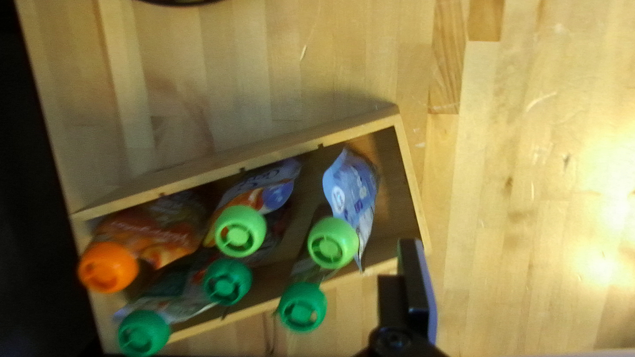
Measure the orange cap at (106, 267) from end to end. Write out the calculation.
Actual span ≈ 3.3 cm
Endpoints: (85, 251), (128, 285)
Span in the image = √((128 − 85)² + (285 − 251)²) = 55 px
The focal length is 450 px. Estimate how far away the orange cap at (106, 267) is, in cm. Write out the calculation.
Depth = focal length × actual span ÷ span in the image = 450 × 3.3 ÷ 55 = 27.0 cm
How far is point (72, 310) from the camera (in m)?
0.673
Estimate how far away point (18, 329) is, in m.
0.579
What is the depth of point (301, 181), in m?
0.430
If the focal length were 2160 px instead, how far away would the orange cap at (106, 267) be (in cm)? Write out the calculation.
Depth = focal length × actual span ÷ span in the image = 2160 × 3.3 ÷ 55 = 129.6 cm
